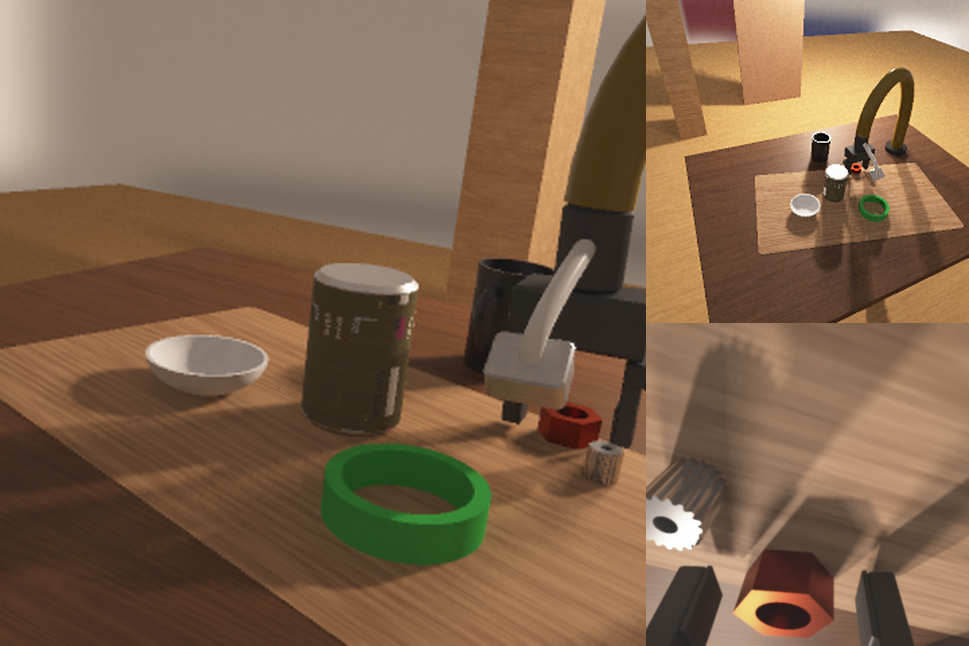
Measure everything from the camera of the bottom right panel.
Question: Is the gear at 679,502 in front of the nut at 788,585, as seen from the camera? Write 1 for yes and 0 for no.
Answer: 1

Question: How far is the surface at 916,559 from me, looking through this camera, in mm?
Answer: That's 107 mm.

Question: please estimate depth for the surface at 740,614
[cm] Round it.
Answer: Looks like 11 cm.

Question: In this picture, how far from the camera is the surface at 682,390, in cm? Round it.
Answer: About 7 cm.

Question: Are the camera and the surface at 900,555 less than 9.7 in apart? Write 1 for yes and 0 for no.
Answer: 1

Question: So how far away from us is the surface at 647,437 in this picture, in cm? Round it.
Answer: Roughly 8 cm.

